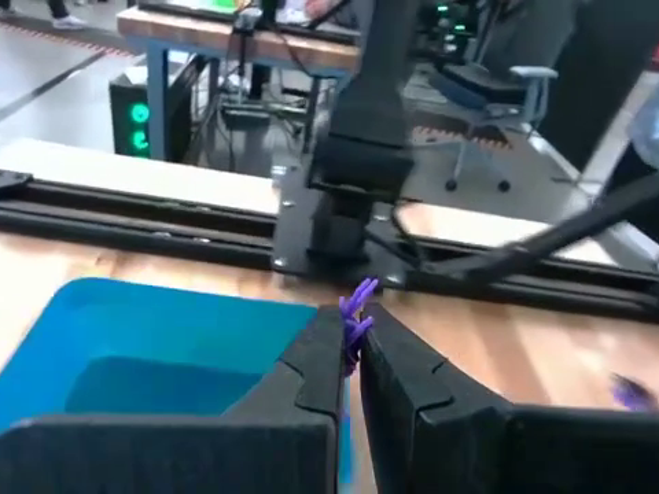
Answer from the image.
Depth ordering question: the surface at (80, 244) in front of the surface at (515, 114) relative to the camera?
Answer:
Yep
Depth ordering question: the surface at (654, 401) in front of the surface at (584, 81) relative to the camera?
Answer:
Yep
Depth ordering question: the surface at (482, 375) in front of the surface at (614, 54) relative to the camera?
Answer:
Yep
What's the camera's distance to the surface at (118, 40) (metres)?
Answer:
Roughly 3.79 meters
Compute the norm of the vector from the surface at (482, 375) to the surface at (614, 54). I need it in metres.
Answer:
Roughly 3.26 meters
Can you estimate how far the surface at (515, 114) is from the surface at (80, 244) (metres)?
Answer:
Roughly 2.59 meters
